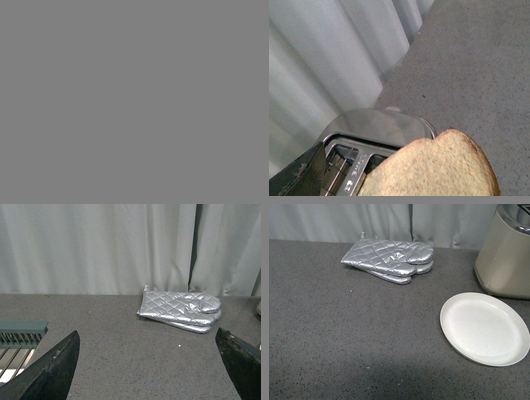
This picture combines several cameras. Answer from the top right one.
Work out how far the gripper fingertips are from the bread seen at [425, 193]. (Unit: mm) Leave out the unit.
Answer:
85
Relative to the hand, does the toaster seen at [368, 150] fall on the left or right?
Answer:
left
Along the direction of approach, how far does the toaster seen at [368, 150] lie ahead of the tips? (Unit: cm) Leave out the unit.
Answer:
12.8
